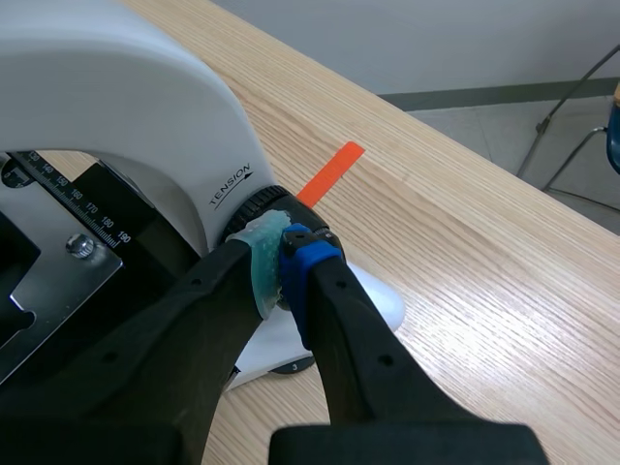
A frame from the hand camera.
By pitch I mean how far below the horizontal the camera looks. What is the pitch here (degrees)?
65

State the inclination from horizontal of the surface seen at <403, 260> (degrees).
0

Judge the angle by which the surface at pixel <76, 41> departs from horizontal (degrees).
61

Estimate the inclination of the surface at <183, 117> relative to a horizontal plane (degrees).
85

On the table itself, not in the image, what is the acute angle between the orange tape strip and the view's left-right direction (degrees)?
50

